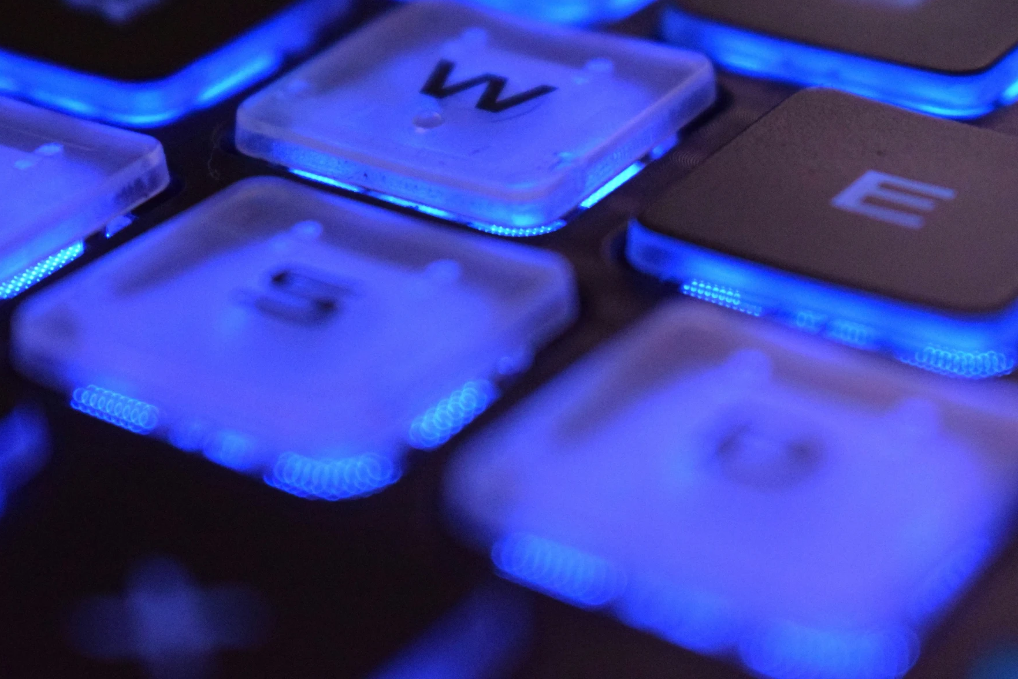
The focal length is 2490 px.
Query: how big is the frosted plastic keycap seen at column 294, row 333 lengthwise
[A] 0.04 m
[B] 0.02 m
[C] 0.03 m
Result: [B] 0.02 m
